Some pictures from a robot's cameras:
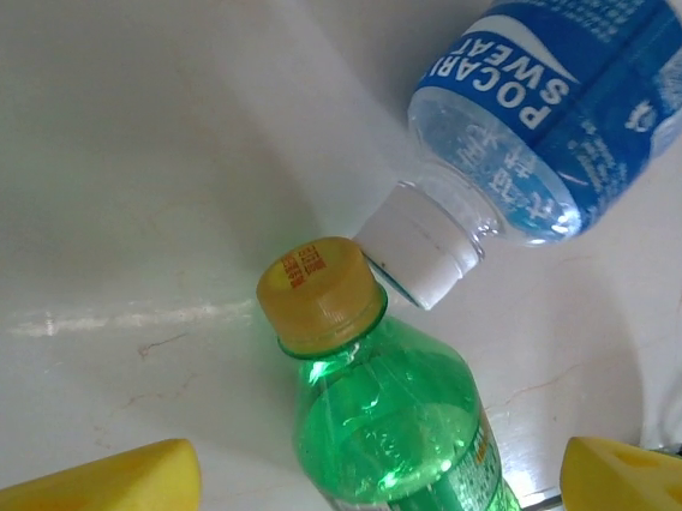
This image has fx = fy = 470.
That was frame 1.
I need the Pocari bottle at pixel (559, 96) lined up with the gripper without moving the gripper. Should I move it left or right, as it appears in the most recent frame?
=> Left.
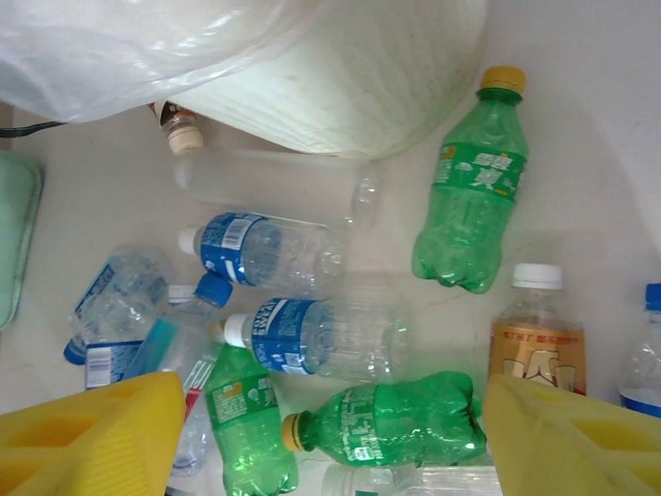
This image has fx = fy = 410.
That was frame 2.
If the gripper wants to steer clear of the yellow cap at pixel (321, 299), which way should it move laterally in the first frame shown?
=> Right.
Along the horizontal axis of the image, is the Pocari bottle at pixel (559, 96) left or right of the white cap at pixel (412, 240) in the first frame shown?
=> Right.
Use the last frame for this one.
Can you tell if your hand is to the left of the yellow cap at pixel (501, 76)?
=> Yes.
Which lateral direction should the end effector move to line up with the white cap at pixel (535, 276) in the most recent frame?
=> Right.
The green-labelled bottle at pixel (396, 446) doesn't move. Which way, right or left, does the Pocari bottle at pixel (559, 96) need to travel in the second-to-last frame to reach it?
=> Left.
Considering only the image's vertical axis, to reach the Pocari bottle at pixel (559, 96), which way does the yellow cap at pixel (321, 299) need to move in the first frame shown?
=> Up.
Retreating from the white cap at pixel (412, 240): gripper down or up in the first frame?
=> Down.
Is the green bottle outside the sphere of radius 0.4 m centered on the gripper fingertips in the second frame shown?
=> No.
